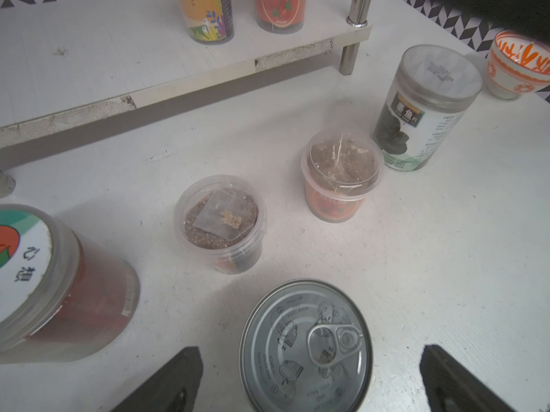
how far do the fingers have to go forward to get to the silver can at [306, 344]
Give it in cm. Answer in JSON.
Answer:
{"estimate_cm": 2.6}
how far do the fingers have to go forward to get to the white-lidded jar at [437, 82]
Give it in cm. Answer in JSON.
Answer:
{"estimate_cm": 19.6}
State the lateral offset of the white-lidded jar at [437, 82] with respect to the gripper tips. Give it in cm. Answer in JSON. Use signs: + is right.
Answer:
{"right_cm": 13.3}
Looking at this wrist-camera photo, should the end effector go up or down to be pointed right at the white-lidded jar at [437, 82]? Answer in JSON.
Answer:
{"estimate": "up"}
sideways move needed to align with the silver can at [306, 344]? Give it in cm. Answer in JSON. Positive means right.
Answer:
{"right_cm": 0.3}
